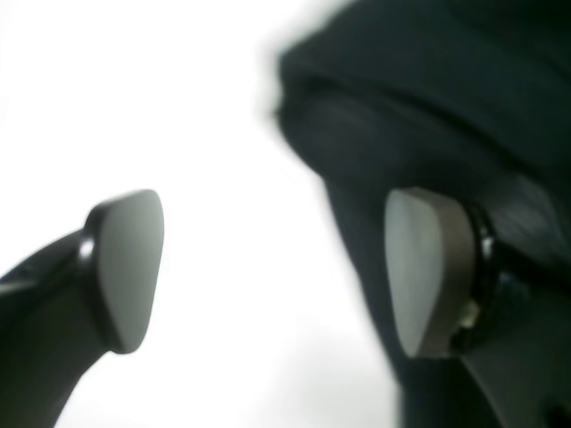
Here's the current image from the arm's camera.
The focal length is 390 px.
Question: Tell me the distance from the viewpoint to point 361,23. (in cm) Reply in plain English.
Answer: The depth is 14.1 centimeters.

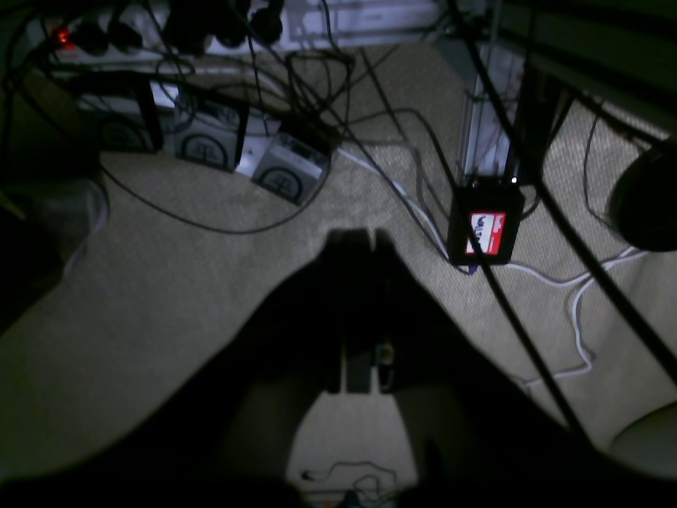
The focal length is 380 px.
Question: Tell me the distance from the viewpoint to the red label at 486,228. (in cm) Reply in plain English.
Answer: The depth is 56.3 centimeters.

